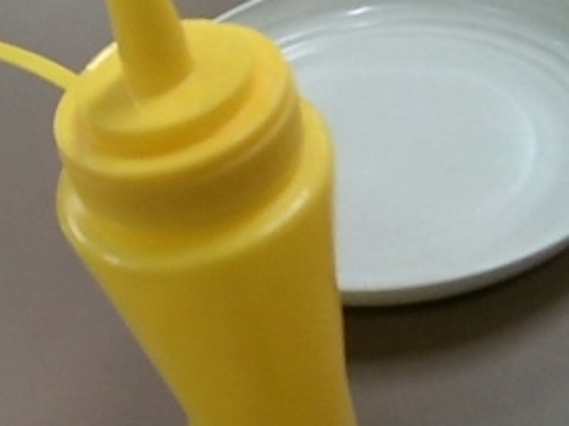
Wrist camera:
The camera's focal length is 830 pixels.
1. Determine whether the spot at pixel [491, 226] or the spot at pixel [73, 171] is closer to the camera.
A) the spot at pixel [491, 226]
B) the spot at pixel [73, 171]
B
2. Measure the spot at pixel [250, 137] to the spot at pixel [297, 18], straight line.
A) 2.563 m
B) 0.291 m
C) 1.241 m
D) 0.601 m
B
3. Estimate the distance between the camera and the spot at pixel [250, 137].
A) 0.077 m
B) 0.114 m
B
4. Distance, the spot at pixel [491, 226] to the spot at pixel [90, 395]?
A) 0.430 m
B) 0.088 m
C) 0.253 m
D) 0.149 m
D
